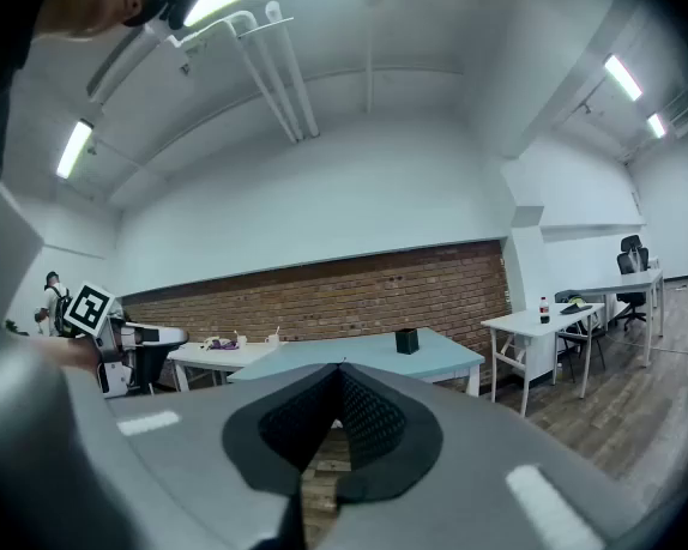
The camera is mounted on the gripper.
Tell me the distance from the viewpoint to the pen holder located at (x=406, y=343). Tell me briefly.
About 86 cm from the camera.
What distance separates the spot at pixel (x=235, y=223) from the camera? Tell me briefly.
156 cm from the camera.
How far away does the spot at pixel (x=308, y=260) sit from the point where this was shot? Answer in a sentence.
It's 143 cm away.
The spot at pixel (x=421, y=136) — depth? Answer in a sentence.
It's 144 cm away.
